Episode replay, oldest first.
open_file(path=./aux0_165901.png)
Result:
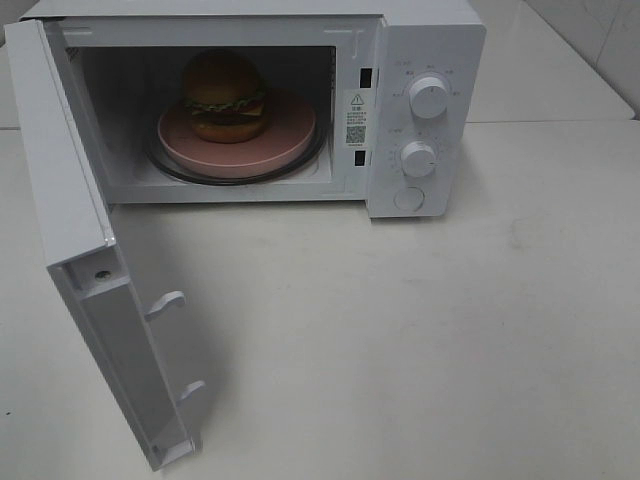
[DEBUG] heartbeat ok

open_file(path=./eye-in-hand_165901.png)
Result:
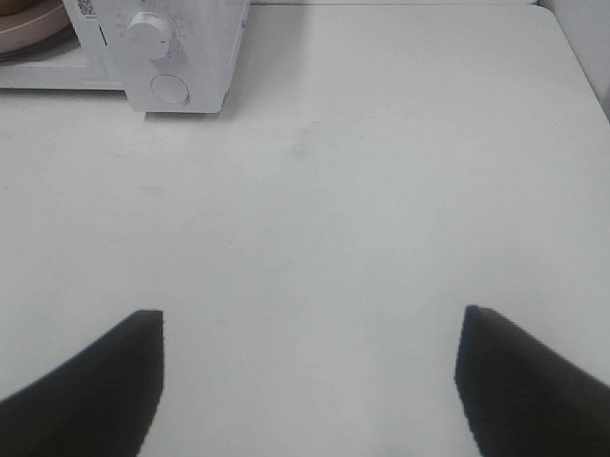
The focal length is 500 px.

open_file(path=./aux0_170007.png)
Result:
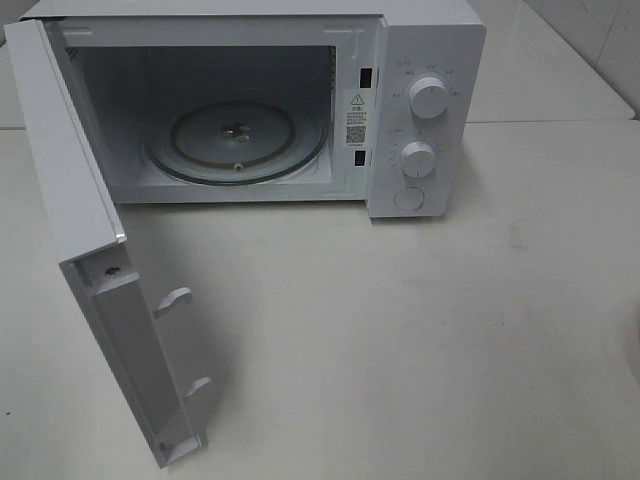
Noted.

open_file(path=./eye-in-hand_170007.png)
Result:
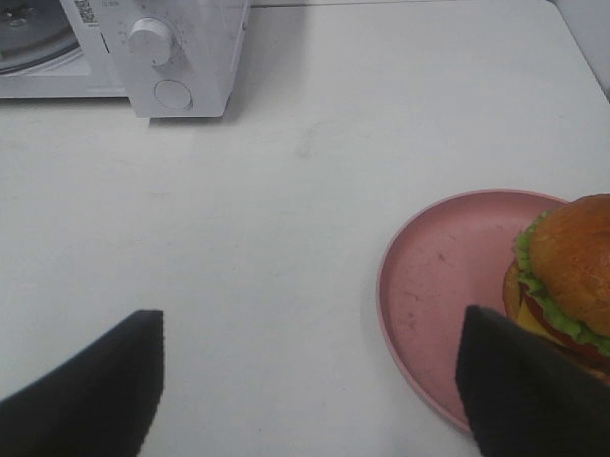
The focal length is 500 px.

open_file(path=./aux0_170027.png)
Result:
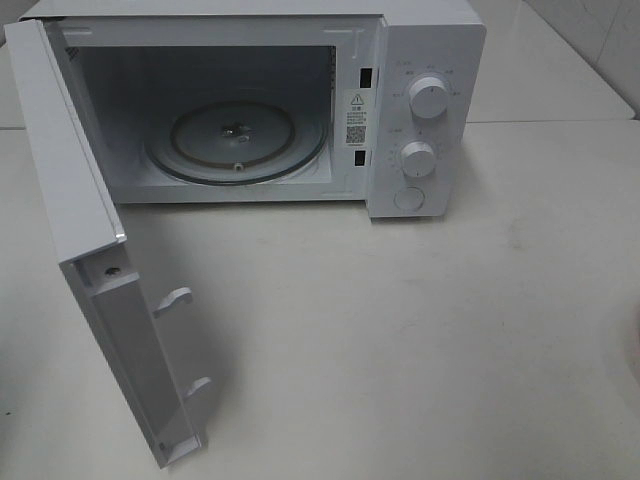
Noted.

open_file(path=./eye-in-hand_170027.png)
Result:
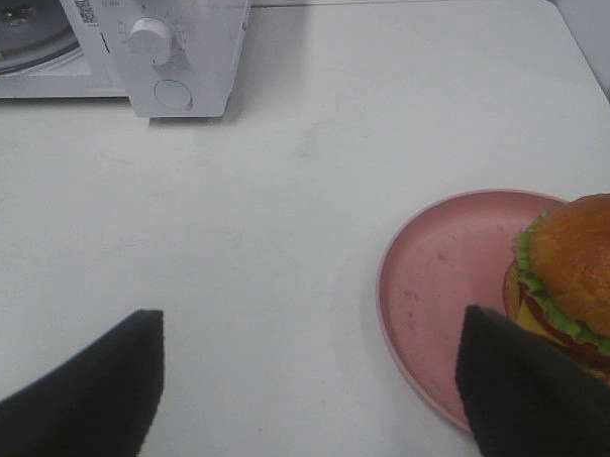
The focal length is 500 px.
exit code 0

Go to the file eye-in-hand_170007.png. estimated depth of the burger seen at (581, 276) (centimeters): 26.7
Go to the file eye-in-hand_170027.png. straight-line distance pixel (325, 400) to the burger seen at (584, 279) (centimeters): 18.0
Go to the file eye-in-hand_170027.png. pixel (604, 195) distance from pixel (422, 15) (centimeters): 44.0
